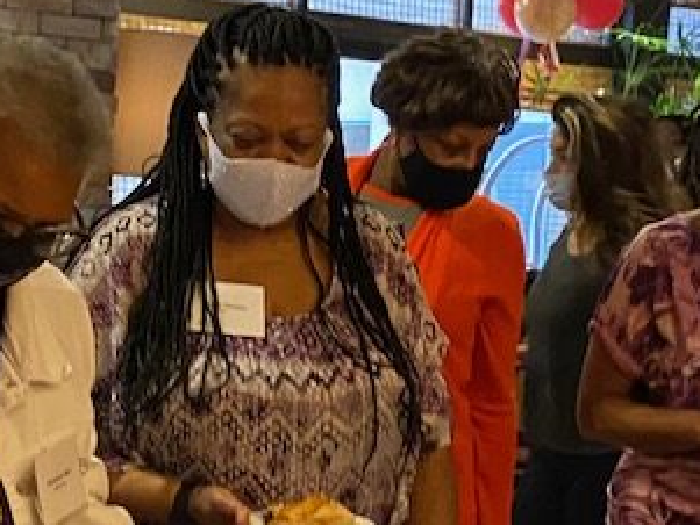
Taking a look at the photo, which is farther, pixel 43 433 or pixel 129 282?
pixel 129 282

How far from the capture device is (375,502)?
2.09 meters

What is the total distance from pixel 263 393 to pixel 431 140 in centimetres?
79

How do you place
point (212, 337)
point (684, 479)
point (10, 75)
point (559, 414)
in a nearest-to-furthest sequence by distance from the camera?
point (10, 75) → point (212, 337) → point (684, 479) → point (559, 414)

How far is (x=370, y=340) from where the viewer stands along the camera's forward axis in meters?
2.07

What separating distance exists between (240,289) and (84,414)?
0.30m

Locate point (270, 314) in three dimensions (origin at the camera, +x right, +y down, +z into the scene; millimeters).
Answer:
(-86, 57, 2033)

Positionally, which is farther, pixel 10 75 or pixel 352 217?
pixel 352 217

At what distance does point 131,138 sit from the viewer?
7050mm

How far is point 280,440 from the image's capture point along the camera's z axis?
198 cm

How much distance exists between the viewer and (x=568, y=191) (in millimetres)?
4102

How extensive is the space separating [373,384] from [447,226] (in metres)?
0.85

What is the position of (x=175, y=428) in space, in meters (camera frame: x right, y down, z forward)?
(-0.19, 0.18, 1.98)

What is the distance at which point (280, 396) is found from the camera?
198cm

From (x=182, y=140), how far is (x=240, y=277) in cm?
17

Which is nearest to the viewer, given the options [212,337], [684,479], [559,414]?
[212,337]

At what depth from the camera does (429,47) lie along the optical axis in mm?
2625

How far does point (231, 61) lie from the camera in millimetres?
2037

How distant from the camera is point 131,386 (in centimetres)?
199

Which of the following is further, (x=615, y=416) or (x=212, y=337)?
(x=615, y=416)

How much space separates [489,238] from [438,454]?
2.79 feet

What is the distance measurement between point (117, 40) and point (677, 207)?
3.17 metres

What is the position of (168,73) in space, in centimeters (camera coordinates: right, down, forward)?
(-71, -74, 729)
